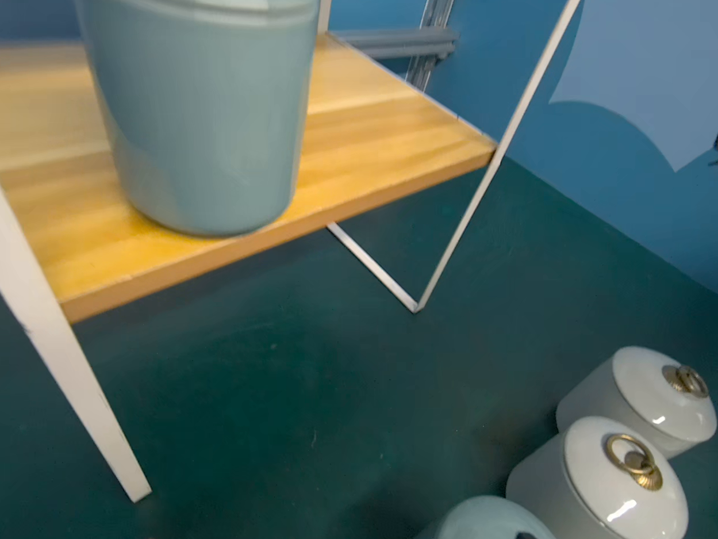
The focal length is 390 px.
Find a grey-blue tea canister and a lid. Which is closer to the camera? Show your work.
Grey-blue tea canister: at (198, 20), depth ~ 9.9 cm
Lid: at (634, 500), depth ~ 21.4 cm
Comparison: 9.9 < 21.4
Closer: grey-blue tea canister
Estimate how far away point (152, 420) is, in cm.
26.7
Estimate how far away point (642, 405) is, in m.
0.27
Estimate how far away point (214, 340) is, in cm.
31.3
